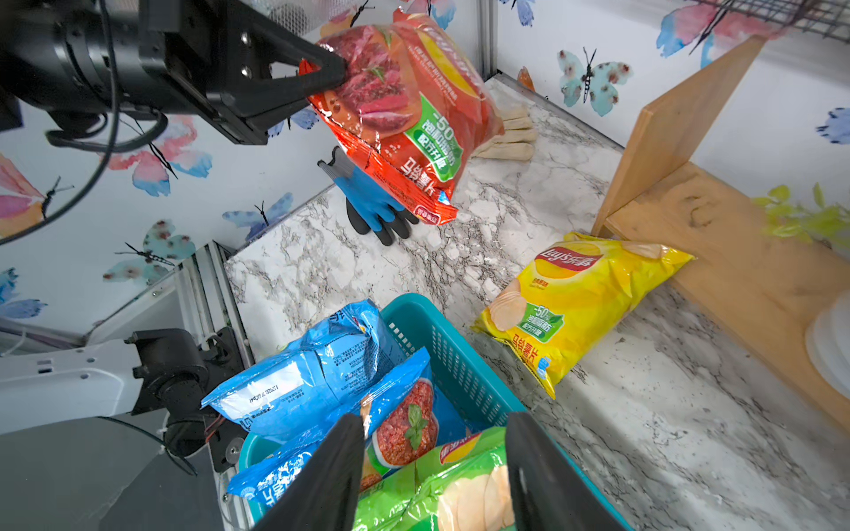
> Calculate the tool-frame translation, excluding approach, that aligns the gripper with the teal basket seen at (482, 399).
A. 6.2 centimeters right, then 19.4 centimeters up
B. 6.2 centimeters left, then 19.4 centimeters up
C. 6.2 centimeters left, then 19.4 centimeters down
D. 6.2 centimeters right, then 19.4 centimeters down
D
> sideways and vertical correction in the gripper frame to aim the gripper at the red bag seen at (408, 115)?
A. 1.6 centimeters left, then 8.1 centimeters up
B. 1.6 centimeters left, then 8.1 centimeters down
A
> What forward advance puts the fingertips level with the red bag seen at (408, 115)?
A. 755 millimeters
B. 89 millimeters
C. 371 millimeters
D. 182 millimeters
D
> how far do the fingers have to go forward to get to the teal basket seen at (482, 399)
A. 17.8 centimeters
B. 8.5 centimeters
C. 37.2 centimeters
A
